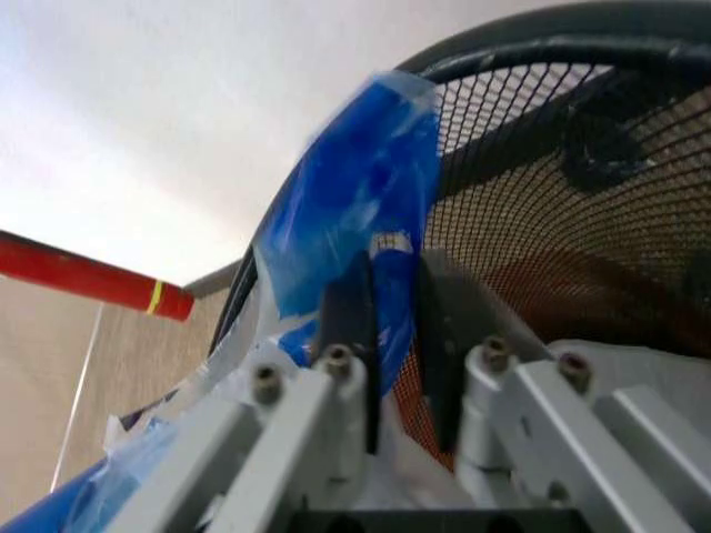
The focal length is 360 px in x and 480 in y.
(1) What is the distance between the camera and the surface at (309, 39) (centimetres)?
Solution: Around 24.9 cm.
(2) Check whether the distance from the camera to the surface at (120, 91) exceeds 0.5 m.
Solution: No.
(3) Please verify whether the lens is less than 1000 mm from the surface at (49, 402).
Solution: No.
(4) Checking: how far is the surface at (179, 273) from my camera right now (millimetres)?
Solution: Around 711 mm.
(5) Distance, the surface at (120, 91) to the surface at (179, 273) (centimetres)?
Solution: Around 44.6 cm.
